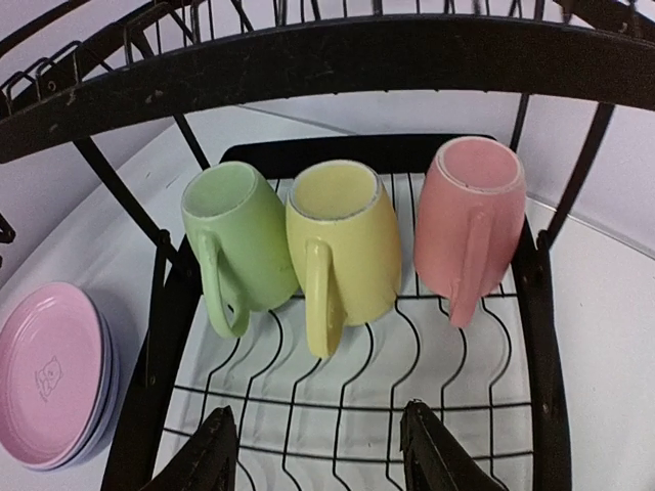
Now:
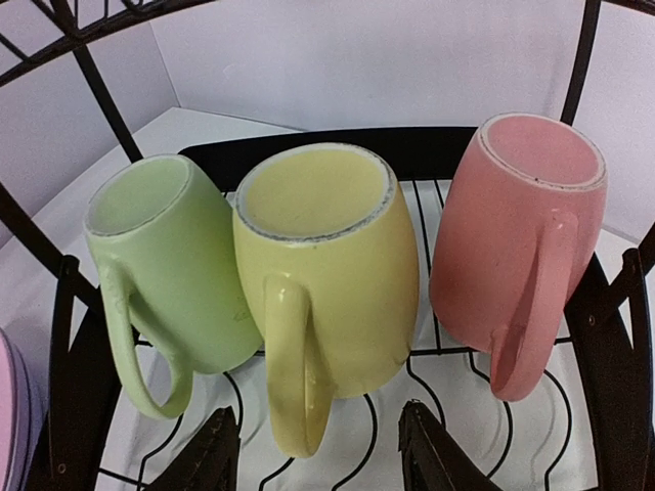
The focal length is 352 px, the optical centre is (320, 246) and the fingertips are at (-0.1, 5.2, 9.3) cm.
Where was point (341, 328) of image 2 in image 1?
[350, 277]
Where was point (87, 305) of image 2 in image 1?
[172, 263]
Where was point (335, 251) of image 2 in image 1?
[346, 227]
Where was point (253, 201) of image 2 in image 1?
[299, 196]
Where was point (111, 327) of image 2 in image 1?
[204, 274]
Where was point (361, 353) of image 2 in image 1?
[363, 294]
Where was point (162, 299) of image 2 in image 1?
[236, 256]
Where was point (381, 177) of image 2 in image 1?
[372, 184]
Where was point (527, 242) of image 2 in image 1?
[463, 227]
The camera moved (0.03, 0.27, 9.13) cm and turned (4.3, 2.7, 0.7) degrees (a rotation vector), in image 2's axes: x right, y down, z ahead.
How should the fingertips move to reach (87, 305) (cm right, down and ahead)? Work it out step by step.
In image 1: (172, 263)
Lens distortion: too large to triangulate
Depth by eye ~ 16.3 cm
Right of the camera ~ -12.8 cm
Down from the camera ~ 3.3 cm
From the fingertips = (right, down, depth) - fingertips = (-12.8, 3.3, 16.3) - (-0.1, 5.2, 9.3) = (-12.7, -1.9, 7.0) cm
Between the fingers? no
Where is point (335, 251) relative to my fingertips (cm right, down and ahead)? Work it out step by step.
In image 1: (346, 227)
Lens distortion: small
With the camera's turn undone = (346, 227) rotated by (-4.3, -2.7, -0.7) degrees = (329, 253)
Disparity in x = 329 - 335 = -6 px, too small to triangulate
Depth by eye ~ 10.5 cm
Right of the camera = (x - centre x) * depth / focal length = (335 - 320) * 10.5 / 352 = 0.4 cm
Down from the camera = (y - centre y) * depth / focal length = (251 - 246) * 10.5 / 352 = 0.1 cm
From the fingertips = (right, down, depth) - fingertips = (0.4, 0.1, 10.5) - (-0.1, 5.2, 9.3) = (0.5, -5.1, 1.2) cm
Between the fingers? no
